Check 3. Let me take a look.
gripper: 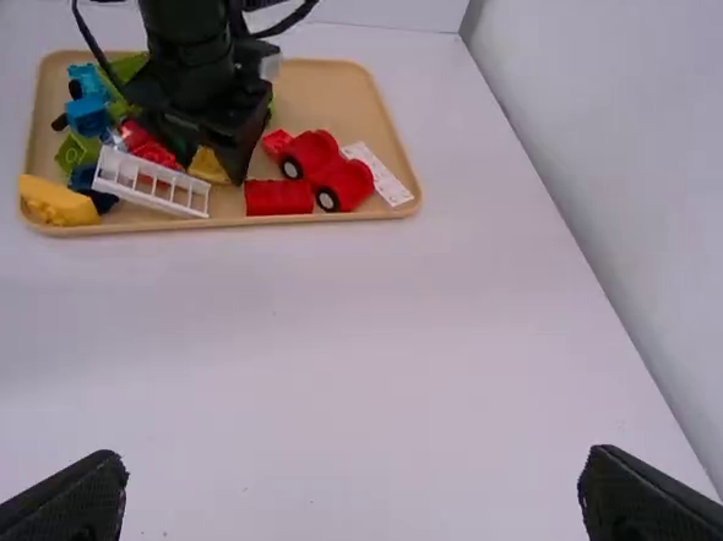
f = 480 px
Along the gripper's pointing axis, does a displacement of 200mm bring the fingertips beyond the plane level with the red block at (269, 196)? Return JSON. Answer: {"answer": false}
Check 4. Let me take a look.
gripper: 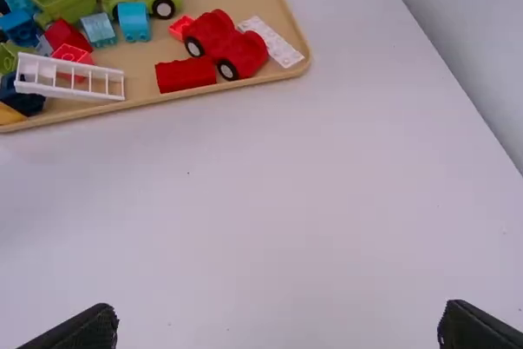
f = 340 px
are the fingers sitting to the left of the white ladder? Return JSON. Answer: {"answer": false}
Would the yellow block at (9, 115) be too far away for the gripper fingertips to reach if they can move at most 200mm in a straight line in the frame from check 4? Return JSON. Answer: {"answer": true}
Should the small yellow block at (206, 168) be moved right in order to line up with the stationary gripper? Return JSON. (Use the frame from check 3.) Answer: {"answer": true}
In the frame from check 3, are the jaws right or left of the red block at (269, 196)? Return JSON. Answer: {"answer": "right"}
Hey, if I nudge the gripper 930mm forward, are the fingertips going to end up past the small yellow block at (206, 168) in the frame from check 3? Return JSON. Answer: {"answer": true}
